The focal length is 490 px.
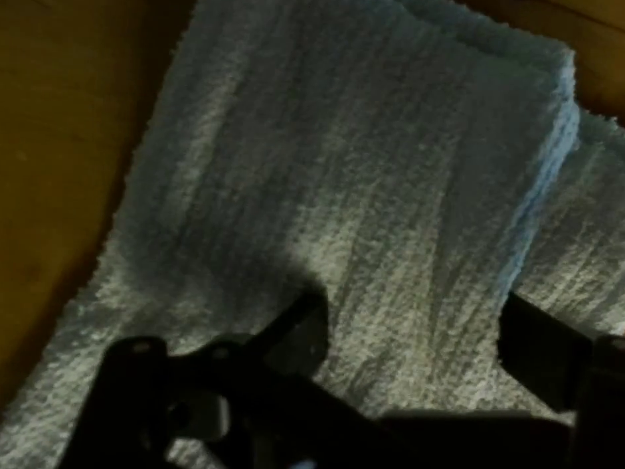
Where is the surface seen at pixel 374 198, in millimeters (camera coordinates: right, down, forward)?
(17, -10, 133)

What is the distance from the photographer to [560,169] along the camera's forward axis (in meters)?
0.134

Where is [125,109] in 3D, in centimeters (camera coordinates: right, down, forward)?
(-5.3, -3.6, 13.9)

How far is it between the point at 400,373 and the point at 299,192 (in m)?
0.061

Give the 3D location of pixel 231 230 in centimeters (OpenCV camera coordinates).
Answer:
(-2.3, -0.1, 13.7)

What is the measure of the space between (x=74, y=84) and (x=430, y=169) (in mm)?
101

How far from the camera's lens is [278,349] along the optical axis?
0.118 m

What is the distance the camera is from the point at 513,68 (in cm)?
12.5

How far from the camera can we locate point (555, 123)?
0.122 meters

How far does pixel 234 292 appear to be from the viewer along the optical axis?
142mm

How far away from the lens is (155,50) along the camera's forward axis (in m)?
0.137

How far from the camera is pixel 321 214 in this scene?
5.28 inches

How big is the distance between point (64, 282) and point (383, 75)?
0.109m

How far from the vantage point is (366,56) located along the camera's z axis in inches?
5.00

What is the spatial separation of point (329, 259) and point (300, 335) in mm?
23

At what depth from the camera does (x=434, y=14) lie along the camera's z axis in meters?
0.133

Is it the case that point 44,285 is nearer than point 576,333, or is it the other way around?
point 576,333

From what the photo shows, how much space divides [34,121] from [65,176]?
0.017m

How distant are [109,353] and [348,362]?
0.067 meters

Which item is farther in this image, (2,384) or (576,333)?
(2,384)
